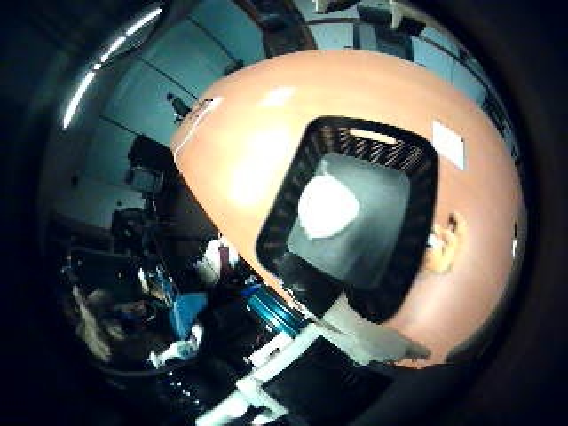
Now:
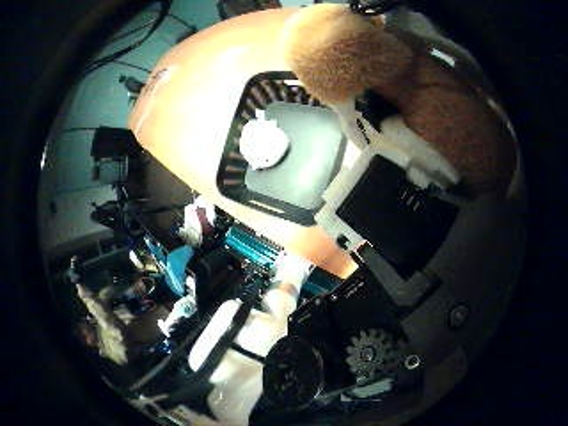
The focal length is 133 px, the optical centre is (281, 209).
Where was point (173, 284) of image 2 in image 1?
[175, 324]
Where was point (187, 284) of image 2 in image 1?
[191, 331]
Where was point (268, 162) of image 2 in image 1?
[328, 233]
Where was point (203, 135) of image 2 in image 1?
[244, 178]
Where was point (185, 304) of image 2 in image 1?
[184, 347]
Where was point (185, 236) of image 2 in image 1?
[201, 271]
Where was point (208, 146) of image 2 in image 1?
[248, 191]
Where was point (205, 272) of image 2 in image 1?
[215, 326]
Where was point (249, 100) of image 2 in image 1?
[307, 148]
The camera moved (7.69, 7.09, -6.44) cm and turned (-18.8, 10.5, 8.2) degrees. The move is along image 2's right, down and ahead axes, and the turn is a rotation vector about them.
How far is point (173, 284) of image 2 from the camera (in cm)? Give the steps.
Match in image 1: (175, 324)
Lens distortion: too large to triangulate
Estimated depth: about 51.2 cm
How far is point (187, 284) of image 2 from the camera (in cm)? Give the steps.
Match in image 1: (191, 331)
Lens distortion: too large to triangulate
Estimated depth: about 51.4 cm
